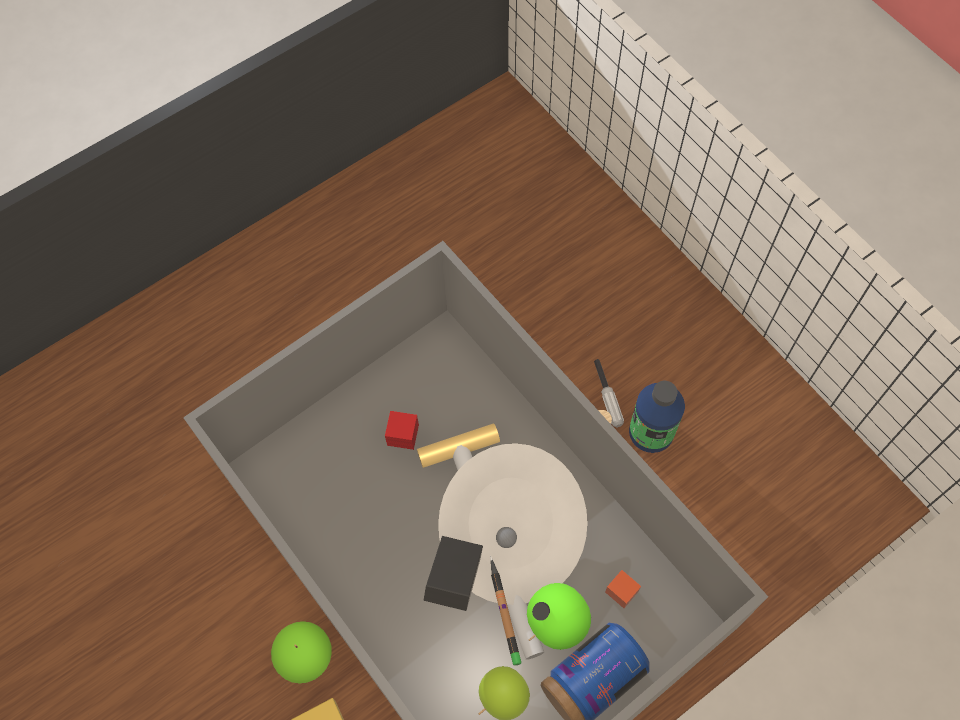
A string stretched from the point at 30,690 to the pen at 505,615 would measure 0.6 metres.
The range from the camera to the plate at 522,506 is 1.4 metres.
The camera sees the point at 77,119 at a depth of 2.5 metres.
